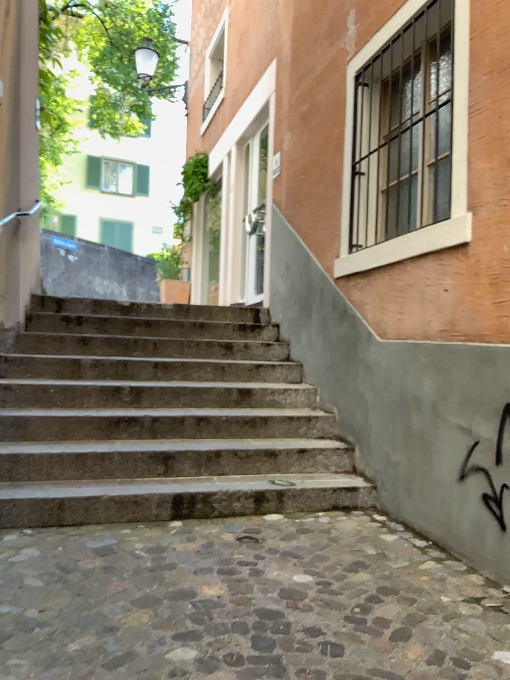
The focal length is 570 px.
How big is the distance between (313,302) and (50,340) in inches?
78.7

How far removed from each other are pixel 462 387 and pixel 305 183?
8.45 feet

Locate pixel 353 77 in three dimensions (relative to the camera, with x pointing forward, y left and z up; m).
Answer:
(3.80, -0.65, 1.74)

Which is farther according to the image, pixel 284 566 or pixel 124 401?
pixel 124 401

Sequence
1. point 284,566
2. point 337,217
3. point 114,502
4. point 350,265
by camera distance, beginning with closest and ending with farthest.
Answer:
point 284,566 → point 114,502 → point 350,265 → point 337,217

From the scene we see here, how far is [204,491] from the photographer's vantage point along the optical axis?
3.09m

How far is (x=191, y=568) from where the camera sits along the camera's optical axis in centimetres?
234

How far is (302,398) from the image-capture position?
4168 mm

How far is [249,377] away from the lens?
4.35m

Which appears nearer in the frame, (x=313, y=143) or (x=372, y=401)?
(x=372, y=401)

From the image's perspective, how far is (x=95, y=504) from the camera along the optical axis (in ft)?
9.52

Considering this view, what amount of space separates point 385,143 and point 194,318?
2274 mm

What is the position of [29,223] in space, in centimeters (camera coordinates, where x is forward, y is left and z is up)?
(427, 170, 86)

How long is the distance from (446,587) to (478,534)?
0.30 meters

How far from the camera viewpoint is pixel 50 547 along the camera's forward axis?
2.51 metres

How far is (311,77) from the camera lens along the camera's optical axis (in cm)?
463

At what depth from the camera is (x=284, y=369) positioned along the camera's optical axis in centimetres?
453

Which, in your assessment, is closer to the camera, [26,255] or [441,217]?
[441,217]

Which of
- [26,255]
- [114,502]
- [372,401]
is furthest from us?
[26,255]

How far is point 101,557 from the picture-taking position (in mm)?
2420

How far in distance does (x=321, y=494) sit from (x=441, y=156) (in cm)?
200

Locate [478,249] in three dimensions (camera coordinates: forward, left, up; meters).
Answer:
(2.55, -0.99, 0.39)

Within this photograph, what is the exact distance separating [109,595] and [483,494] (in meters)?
1.56
